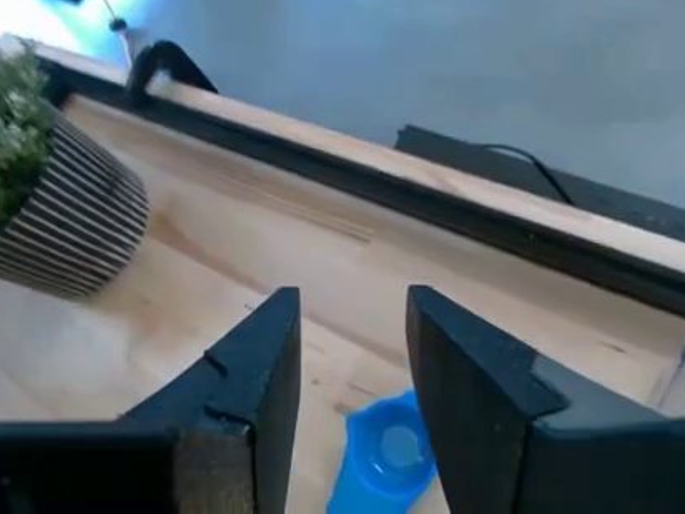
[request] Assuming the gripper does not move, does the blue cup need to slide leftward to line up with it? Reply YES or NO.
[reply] YES
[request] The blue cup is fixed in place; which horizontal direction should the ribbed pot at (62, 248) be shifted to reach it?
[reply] right
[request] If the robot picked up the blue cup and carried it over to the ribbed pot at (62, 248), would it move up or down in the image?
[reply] up
